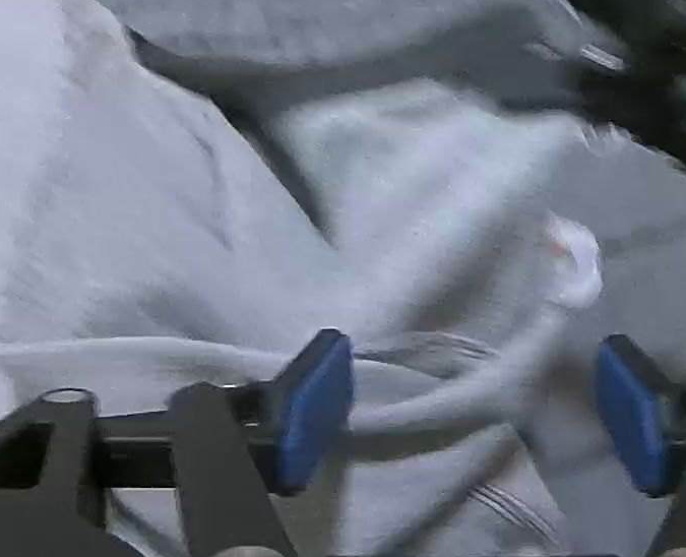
> If you stretched a string from pixel x=564, y=62 straight to pixel x=570, y=194, how long would it be in centimeters?
21.9
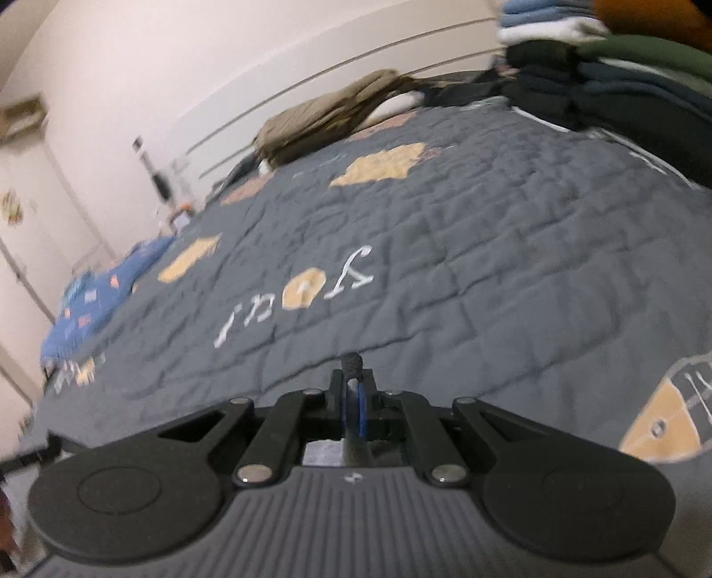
> If you stretched a string from pixel x=161, y=257 straight to pixel x=222, y=228, how long would it be in centimeters?
36.4
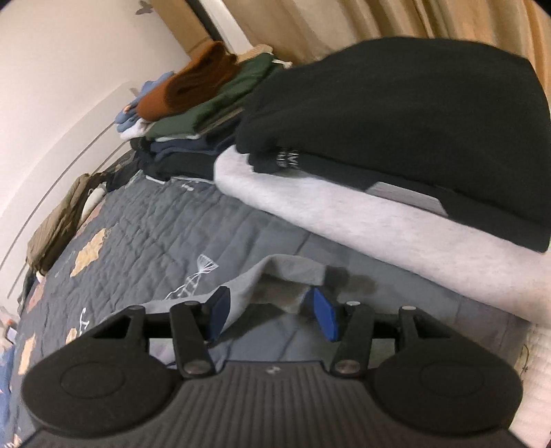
> If you stretched a string from pixel x=279, y=439 straight to pixel x=118, y=207, how long would it be in centimeters?
100.7
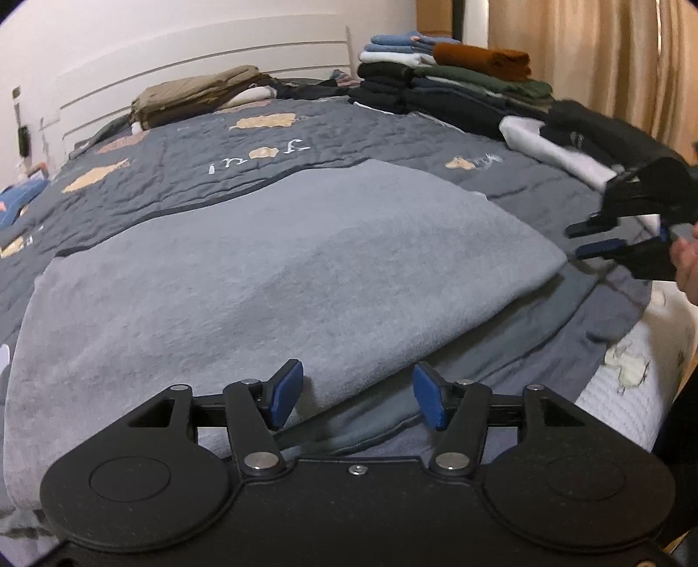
> If you stretched a string from pixel x=387, y=520 straight to pixel x=619, y=415, how long would it be in centimeters?
22.9
